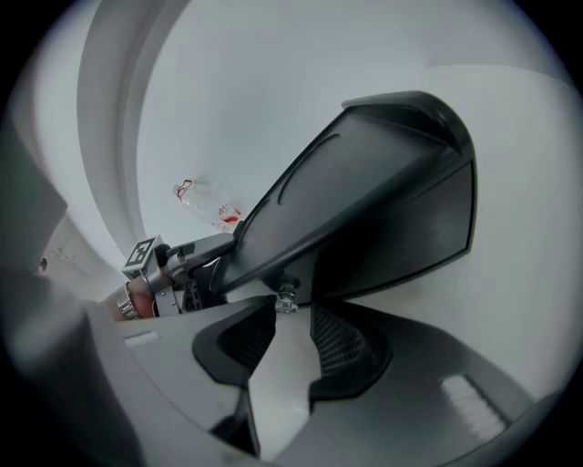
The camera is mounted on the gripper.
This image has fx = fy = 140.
what's the real distance the surface at [181, 204] to the small knob at [286, 296]
Measure in centimeters. Number only. 58.4
Not the pixel distance, the real one: how far is the surface at [264, 155] from the surface at [311, 132], in centimeters? Number only. 13.2
How far are the surface at [250, 170] and the surface at [184, 294] from each other, in centimeters? Number only. 33.9
From where this photo was taken, how far away is the surface at [264, 155], in centimeters? Number only. 33.3
How far is the surface at [197, 135] beyond the small knob at [286, 296] as seen from the camera, in centimeters? Number only. 18.1
I want to know how far the surface at [197, 135] is from the surface at [197, 179]. Measure in centimeters. Number only. 14.2
Compute the depth of the surface at [311, 132] in camera coordinates. Measure in centimeters. Number only. 28.7
Camera-to-surface at [250, 170] range, in centimeters? Number only. 36.4
